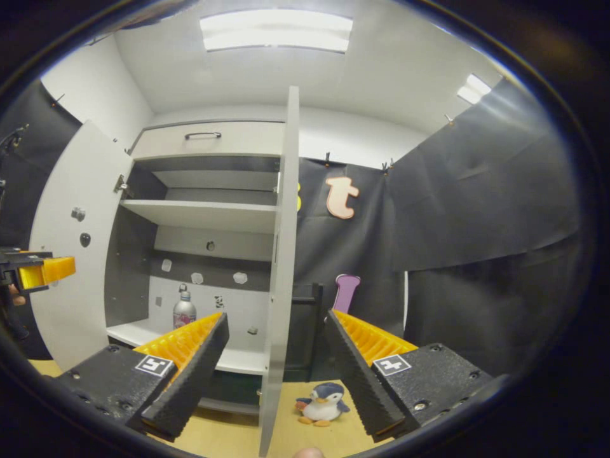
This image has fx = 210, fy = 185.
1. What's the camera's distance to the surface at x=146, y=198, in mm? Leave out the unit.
550
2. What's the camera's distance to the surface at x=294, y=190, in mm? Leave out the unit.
196
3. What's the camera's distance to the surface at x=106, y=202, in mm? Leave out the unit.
339
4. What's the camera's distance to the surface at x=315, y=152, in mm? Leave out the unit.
1247
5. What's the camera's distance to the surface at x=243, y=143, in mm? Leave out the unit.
549
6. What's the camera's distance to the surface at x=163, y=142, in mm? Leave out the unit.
510
